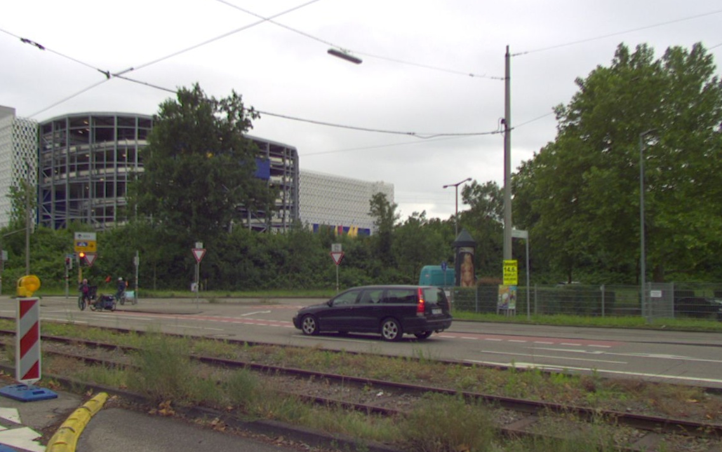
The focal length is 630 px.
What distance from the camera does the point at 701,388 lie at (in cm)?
879

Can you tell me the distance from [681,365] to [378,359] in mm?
5531

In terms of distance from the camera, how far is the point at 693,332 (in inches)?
739

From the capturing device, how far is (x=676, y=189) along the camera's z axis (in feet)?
124

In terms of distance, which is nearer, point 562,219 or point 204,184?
point 562,219

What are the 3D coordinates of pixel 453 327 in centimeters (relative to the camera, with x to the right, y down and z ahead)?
(226, 244, 1569)

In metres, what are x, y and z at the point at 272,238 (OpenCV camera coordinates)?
(-10.99, 1.49, 77.89)

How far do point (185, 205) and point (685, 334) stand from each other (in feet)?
173

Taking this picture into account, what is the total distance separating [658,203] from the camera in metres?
34.5

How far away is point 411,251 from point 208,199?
895 inches

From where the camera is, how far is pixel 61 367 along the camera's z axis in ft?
33.9

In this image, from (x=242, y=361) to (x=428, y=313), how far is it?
5343mm

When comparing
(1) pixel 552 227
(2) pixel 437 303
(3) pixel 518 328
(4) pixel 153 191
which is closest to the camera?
(2) pixel 437 303

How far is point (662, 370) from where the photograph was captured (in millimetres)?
11464

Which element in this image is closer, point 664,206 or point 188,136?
point 664,206

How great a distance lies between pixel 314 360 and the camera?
1139 centimetres

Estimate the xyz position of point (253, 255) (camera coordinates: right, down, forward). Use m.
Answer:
(-12.40, 3.34, 71.68)

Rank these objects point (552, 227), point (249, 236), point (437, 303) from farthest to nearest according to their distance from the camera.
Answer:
point (249, 236)
point (552, 227)
point (437, 303)

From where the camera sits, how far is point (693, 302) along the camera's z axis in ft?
63.3

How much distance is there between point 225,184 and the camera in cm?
7045

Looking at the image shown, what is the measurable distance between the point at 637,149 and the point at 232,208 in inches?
1504

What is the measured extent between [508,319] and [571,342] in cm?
594
